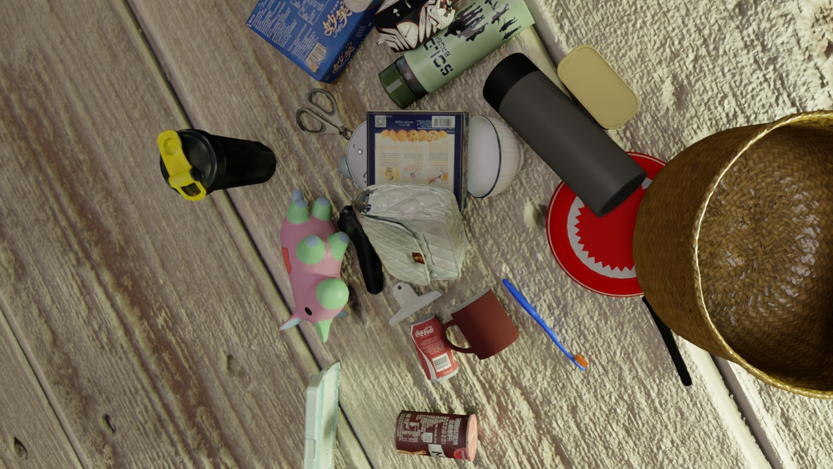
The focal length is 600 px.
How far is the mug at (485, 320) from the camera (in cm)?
90.8
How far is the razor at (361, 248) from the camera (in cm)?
96.2
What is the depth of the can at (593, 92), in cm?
81.3
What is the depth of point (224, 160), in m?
0.860
